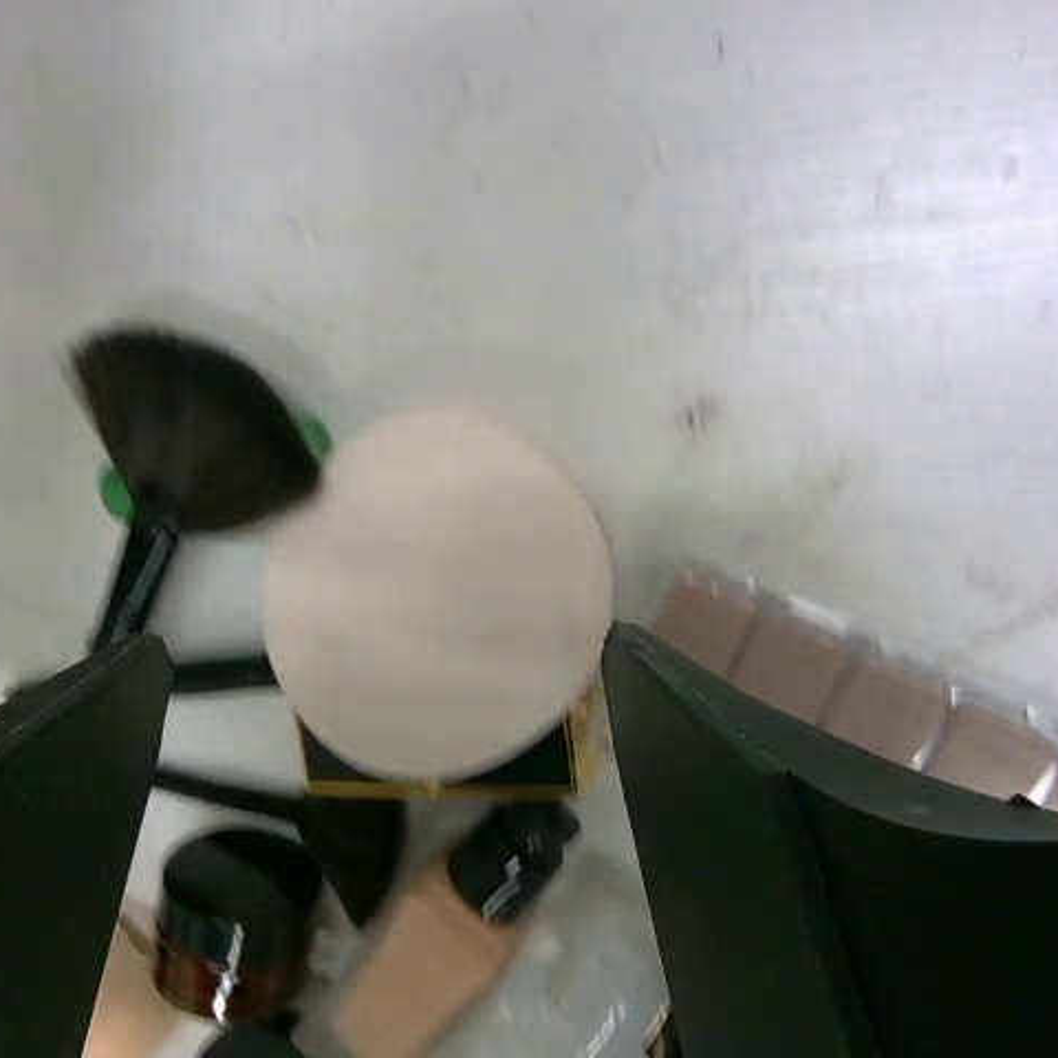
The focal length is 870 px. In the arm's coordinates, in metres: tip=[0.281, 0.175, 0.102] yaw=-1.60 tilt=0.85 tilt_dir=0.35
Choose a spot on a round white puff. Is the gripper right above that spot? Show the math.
Round white puff: pixel (437, 594)
Going straight down, the gripper lands at: (478, 601)
Gap right in the picture ≈ -0.011 m
Gap up in the picture ≈ 0.001 m
Picture right, in the arm's axes = (cos(yaw), sin(yaw)) = (cos(-1.60), sin(-1.60)) = (-0.029, -1.000)
Picture up, in the arm's axes = (-sin(yaw), cos(yaw)) = (1.000, -0.029)
Move = gap right × picture right + gap up × picture up = -0.011 × (-0.029, -1.000) + 0.001 × (1.000, -0.029) = (0.001, 0.011) m
Target = tip + move = (0.281, 0.175) + (0.001, 0.011) = (0.282, 0.186) m
Length of the move = √(0.001² + 0.011²) = 0.011 m
Lined up (within 0.02 m)? 0.011 < 0.02, so yes
